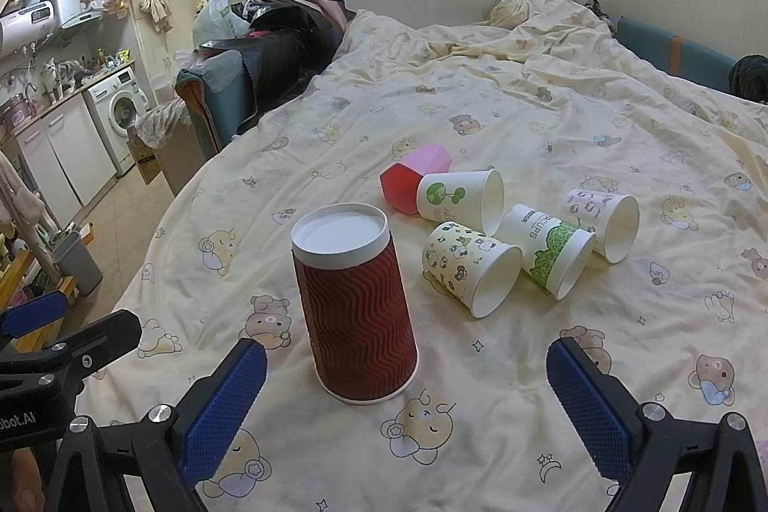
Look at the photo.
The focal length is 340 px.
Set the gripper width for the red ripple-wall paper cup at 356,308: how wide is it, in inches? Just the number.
2.5
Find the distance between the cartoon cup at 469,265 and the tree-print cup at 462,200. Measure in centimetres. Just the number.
8.9
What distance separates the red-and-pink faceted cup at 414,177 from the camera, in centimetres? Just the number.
37.9
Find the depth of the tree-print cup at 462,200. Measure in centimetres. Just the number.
33.3
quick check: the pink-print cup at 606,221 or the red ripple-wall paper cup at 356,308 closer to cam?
red ripple-wall paper cup
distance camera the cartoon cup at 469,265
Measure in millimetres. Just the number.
268
